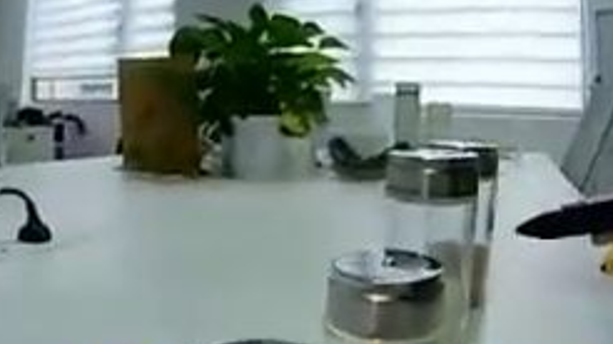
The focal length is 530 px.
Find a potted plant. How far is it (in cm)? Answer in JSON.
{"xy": [270, 71], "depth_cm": 104.0}
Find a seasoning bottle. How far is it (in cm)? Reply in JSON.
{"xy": [429, 183], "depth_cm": 27.0}
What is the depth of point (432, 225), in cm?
26.8
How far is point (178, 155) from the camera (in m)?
1.061
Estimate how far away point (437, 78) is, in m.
2.427
